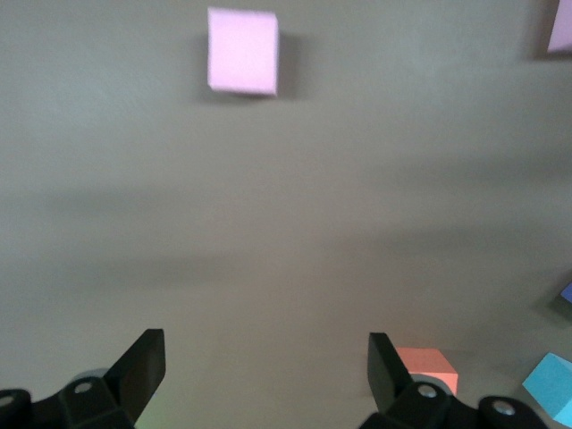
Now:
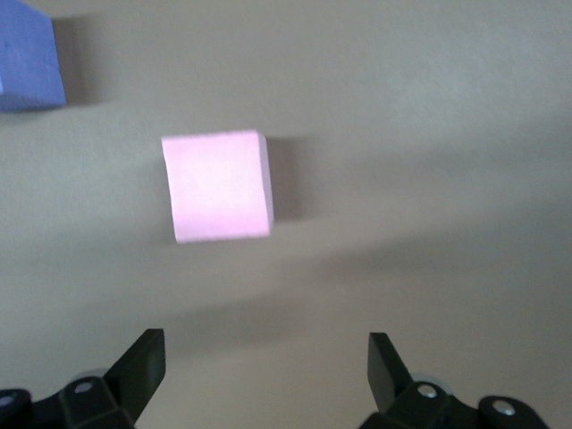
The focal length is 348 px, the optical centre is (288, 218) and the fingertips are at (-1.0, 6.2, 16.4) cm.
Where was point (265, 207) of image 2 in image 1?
[273, 71]
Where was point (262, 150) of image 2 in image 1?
[277, 31]
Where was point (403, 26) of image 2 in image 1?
out of view
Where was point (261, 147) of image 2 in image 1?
[276, 28]
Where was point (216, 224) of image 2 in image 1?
[238, 78]
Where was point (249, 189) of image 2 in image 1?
[265, 56]
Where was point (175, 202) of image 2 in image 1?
[212, 57]
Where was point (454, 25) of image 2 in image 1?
out of view
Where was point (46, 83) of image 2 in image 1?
out of view
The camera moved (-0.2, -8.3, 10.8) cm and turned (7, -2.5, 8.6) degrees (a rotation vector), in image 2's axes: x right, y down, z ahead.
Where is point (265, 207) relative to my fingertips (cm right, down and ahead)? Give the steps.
In image 1: (273, 71)
Lens distortion: small
Corrected for the turn = (273, 71) rotated by (-7, 2.5, -8.6) degrees = (271, 122)
Parallax in y = 122 − 207 = -85 px
Pixels from centre = 122 − 218 = -96 px
Depth = (focal length × move down − pixels from centre × move ahead) ÷ parallax = (348 × (-8.3) − (-96) × 10.8) ÷ (-85) = (-2888.4 − (-1036.8)) ÷ (-85) = -1851.6 ÷ (-85) = 21.8 cm
Right of the camera = (x − centre x) × depth ÷ focal length = (265 − 288) × 21.8 ÷ 348 = -1.4 cm
Down from the camera = (y − centre y) × depth ÷ focal length = (207 − 218) × 21.8 ÷ 348 = -0.7 cm
Offset = (right, down, depth) − fingertips = (-1.4, -0.7, 21.8) − (-1.0, 6.2, 16.4) = (-0.4, -6.9, 5.4) cm
Between the fingers? no
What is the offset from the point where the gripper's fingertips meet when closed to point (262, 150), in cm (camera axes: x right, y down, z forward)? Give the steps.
In image 1: (277, 31)
Lens distortion: small
Corrected for the turn = (277, 31) rotated by (-7, 2.5, -8.6) degrees = (269, 85)
Parallax in y = 85 − 150 = -65 px
Pixels from centre = 85 − 218 = -133 px
Depth = (focal length × move down − pixels from centre × move ahead) ÷ parallax = (348 × (-8.3) − (-133) × 10.8) ÷ (-65) = (-2888.4 − (-1436.4)) ÷ (-65) = -1452 ÷ (-65) = 22.3 cm
Right of the camera = (x − centre x) × depth ÷ focal length = (262 − 288) × 22.3 ÷ 348 = -1.7 cm
Down from the camera = (y − centre y) × depth ÷ focal length = (150 − 218) × 22.3 ÷ 348 = -4.4 cm
Offset = (right, down, depth) − fingertips = (-1.7, -4.4, 22.3) − (-1.0, 6.2, 16.4) = (-0.7, -10.6, 5.9) cm
Between the fingers? no
